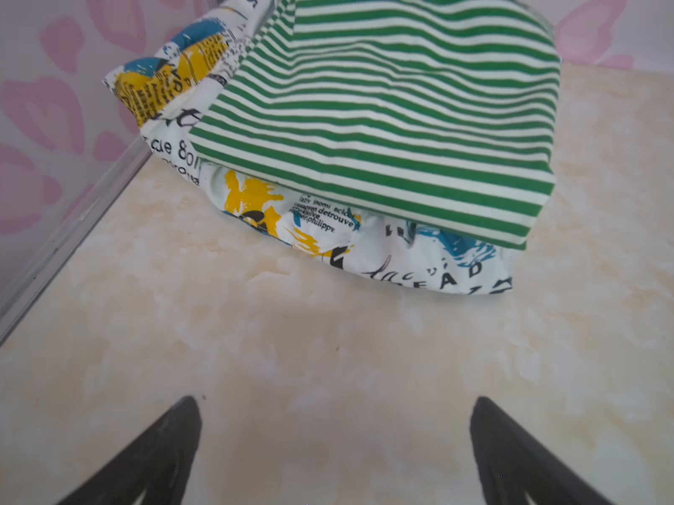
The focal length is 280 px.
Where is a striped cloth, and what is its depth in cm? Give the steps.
Pixel: (383, 106)
Edge pixels: (247, 53), (553, 135)
Size in the image = sqrt((553 - 247)**2 + (135 - 53)**2) = 317 px
True size ~ 20.3 cm
Distance = focal length * true size / size in the image = 280 * 20.3 / 317 = 17.9 cm
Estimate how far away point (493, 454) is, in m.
0.081
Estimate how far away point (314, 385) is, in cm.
14.9
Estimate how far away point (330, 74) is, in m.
0.196
